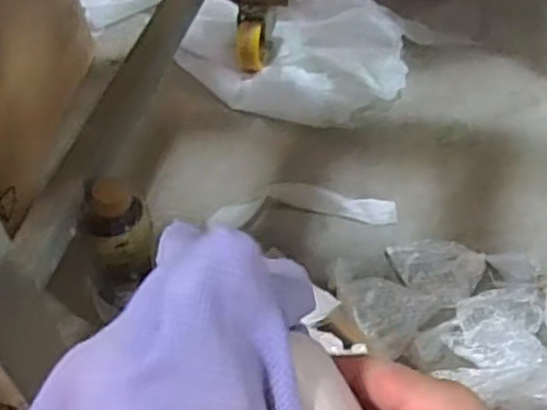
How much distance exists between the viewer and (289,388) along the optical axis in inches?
9.60

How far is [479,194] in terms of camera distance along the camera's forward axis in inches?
33.89

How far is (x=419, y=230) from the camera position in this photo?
829mm

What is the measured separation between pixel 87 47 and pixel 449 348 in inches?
26.28

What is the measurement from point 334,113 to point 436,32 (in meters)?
0.225

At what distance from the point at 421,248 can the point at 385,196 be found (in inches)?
3.64

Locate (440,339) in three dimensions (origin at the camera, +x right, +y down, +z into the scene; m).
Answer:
(0.172, 0.139, 0.722)

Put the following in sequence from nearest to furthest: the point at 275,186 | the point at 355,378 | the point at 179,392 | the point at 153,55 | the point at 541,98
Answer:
the point at 179,392 < the point at 355,378 < the point at 153,55 < the point at 275,186 < the point at 541,98

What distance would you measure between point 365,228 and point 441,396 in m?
0.576

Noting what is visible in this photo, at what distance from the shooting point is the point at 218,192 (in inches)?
33.47

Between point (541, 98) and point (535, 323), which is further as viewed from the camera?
point (541, 98)

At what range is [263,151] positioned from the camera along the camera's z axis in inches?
35.64

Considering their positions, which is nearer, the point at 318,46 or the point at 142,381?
the point at 142,381

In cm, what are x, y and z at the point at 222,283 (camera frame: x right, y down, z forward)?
(-1.6, 2.5, 22.7)

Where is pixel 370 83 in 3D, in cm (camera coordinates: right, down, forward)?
(13.3, -16.6, 96.7)

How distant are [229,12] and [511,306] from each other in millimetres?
557

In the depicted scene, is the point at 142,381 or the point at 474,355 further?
the point at 474,355

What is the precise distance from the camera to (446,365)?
71.9cm

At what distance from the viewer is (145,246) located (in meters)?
0.645

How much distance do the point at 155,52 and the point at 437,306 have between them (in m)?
0.386

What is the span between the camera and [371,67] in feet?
3.210

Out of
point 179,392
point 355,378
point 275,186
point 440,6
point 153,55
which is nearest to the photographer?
point 179,392

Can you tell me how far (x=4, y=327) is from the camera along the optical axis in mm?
418
